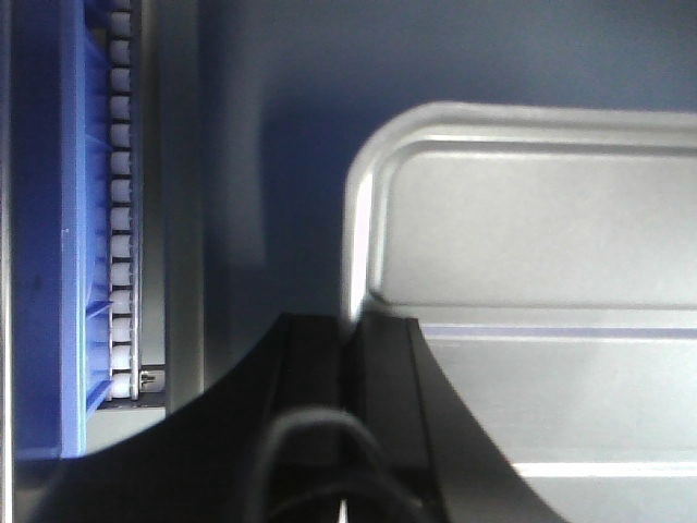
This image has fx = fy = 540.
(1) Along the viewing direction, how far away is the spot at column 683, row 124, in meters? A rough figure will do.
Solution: It's roughly 0.11 m from the lens.
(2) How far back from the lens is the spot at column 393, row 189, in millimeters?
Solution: Somewhere near 116 mm.
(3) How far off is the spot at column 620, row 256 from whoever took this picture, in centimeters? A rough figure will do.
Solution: Somewhere near 13 cm.
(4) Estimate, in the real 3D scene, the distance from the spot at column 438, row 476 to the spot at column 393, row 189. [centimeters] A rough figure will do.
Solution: Straight line: 6 cm.
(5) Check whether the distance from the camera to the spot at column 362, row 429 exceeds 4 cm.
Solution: Yep.
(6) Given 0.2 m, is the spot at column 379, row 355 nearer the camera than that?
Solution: Yep.
